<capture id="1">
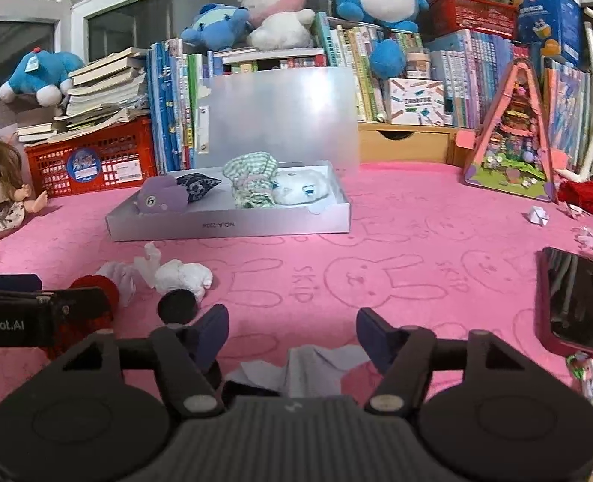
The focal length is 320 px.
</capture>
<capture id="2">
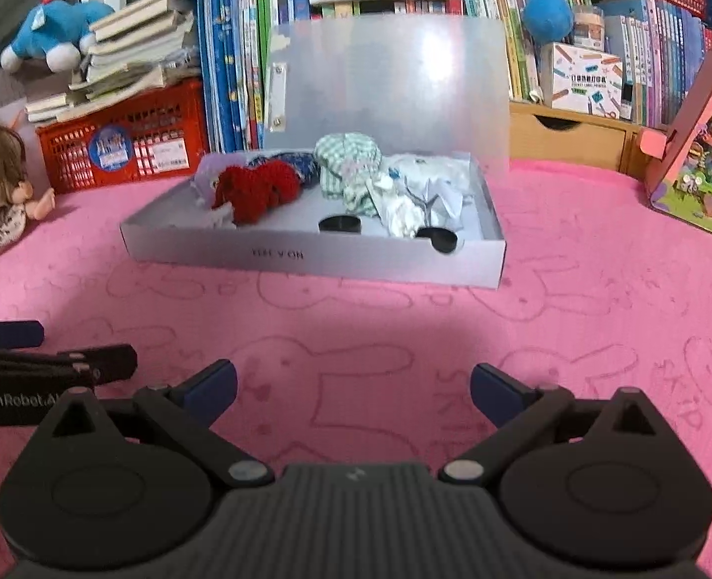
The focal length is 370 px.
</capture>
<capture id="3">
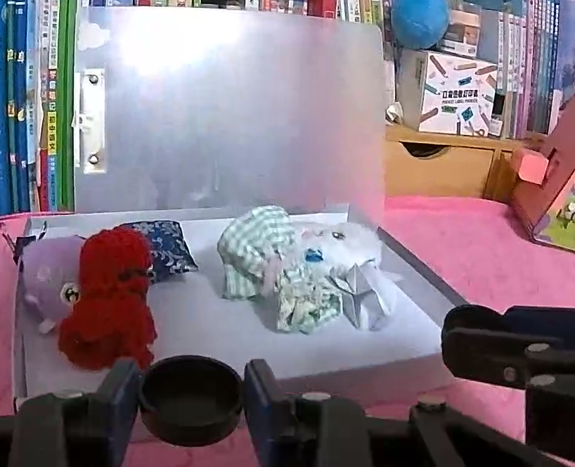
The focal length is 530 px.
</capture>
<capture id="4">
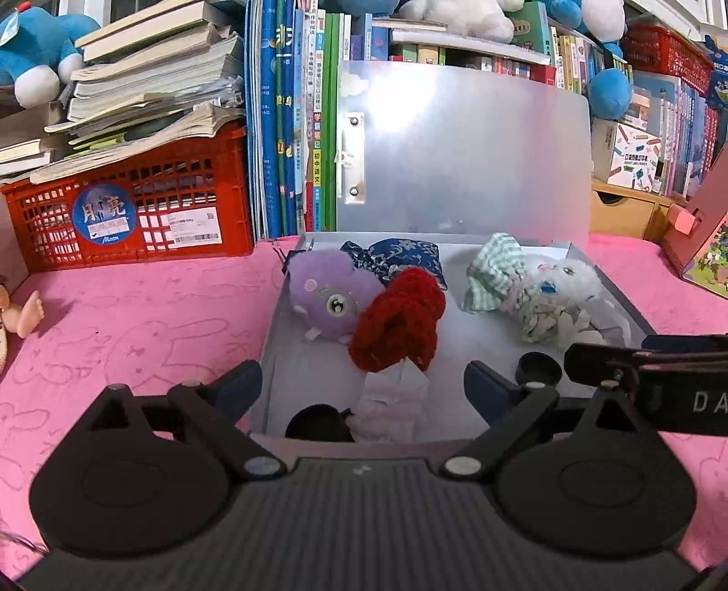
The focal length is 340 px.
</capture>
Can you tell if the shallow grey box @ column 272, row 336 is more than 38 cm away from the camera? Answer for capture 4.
no
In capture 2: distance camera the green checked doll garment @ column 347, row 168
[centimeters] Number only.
31.4
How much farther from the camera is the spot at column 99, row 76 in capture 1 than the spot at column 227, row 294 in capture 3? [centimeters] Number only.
12.3
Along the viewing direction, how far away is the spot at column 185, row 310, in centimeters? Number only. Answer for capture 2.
22.3
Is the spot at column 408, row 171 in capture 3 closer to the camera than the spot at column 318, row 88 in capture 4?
no
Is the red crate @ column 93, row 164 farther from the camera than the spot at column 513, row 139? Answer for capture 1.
yes
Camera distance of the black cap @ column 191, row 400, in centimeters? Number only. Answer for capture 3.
14.0
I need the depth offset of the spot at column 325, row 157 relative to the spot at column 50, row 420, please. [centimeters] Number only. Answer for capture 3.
44.8
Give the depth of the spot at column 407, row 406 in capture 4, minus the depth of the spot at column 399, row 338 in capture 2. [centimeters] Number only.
-2.9
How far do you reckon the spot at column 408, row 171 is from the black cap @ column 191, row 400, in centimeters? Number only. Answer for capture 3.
51.7
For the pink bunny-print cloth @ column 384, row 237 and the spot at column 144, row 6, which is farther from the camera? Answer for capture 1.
spot at column 144, row 6
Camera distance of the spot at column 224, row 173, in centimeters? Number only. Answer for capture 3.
49.9
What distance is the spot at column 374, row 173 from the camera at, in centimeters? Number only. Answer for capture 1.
58.1
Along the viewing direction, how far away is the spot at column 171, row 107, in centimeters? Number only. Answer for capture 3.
47.1
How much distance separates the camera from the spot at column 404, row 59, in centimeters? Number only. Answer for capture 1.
53.6
